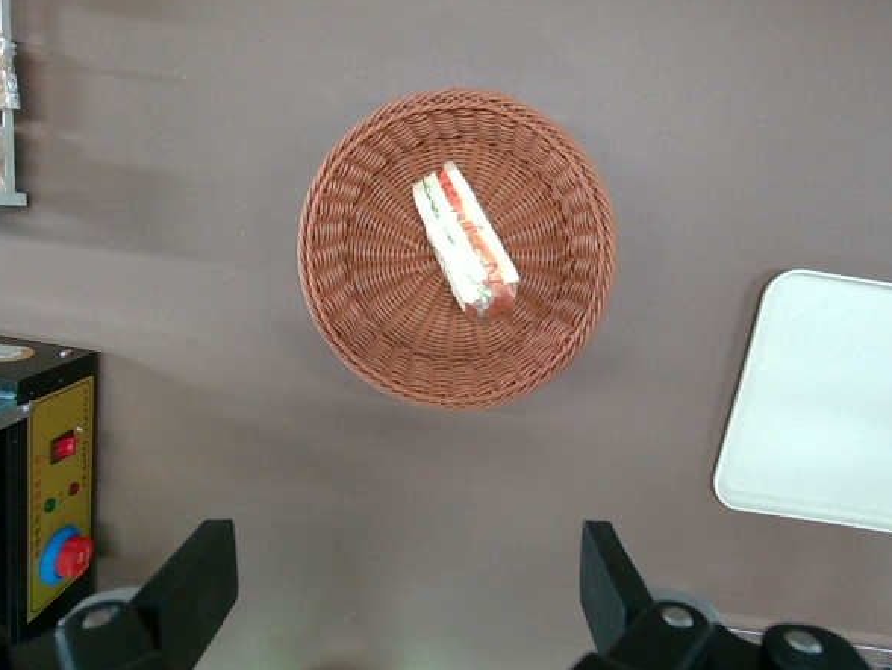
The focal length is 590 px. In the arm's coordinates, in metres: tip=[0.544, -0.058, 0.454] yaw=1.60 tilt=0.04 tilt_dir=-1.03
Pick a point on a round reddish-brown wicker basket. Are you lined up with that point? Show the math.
Round reddish-brown wicker basket: at (386, 314)
Going straight down, the gripper lands at: (456, 313)
Error right in the picture ≈ -0.070 m
Error up in the picture ≈ 0.000 m
Picture right, in the arm's axes = (cos(yaw), sin(yaw)) = (cos(1.60), sin(1.60)) = (-0.029, 1.000)
Picture up, in the arm's axes = (-sin(yaw), cos(yaw)) = (-1.000, -0.029)
Move = error right × picture right + error up × picture up = -0.070 × (-0.029, 1.000) + 0.000 × (-1.000, -0.029) = (0.002, -0.070) m
Goal = tip + move = (0.544, -0.058) + (0.002, -0.070) = (0.546, -0.128) m
Length of the move = √(0.002² + (-0.070)²) = 0.070 m
Lined up (within 0.02 m)? 0.070 ≥ 0.02, so no
